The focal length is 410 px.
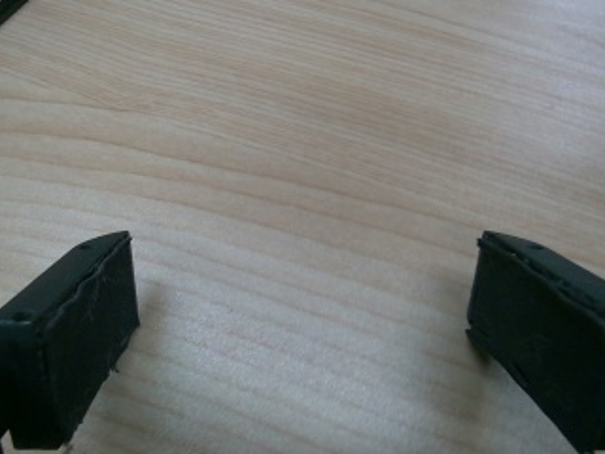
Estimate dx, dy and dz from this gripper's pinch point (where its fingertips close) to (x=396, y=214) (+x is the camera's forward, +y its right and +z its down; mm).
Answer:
(4, 26, -10)

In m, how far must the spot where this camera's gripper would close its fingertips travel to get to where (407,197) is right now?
0.034

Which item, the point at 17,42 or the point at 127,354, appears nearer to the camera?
the point at 127,354

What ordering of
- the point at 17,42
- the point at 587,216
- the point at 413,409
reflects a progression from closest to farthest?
the point at 413,409 < the point at 587,216 < the point at 17,42

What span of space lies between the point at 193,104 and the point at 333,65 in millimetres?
50

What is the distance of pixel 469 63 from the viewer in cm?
14.8

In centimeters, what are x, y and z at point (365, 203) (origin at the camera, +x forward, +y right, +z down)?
(11.8, 1.7, -0.7)

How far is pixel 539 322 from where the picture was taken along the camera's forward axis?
7.1 centimetres

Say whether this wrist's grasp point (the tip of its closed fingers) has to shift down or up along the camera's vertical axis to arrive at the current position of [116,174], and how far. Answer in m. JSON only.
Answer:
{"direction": "up", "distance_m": 0.022}

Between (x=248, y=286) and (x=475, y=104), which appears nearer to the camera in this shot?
(x=248, y=286)

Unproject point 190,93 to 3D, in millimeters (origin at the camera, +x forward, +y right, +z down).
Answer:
(133, -37, -44)

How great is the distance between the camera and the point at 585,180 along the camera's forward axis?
0.126 metres

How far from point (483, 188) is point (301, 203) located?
0.173 ft

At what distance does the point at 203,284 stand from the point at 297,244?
0.027m

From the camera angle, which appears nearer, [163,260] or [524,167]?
[163,260]

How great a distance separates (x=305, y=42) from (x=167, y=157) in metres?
0.068

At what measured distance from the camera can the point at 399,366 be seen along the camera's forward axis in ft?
0.317

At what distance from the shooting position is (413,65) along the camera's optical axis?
0.478ft

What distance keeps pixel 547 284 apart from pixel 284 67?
107 millimetres

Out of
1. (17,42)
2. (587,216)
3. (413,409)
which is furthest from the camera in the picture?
(17,42)

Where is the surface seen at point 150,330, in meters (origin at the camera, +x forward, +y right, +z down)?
(0.096, -0.037, 0.025)

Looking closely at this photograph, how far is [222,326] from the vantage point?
0.098 metres

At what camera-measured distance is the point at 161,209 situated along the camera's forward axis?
0.367 feet

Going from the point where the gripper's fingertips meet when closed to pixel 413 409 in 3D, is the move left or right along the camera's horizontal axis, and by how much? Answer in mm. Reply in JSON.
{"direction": "right", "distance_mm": 25}

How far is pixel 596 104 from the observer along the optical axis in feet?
0.464

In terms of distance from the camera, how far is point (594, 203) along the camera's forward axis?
12.3 centimetres

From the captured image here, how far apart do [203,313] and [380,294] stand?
0.044m
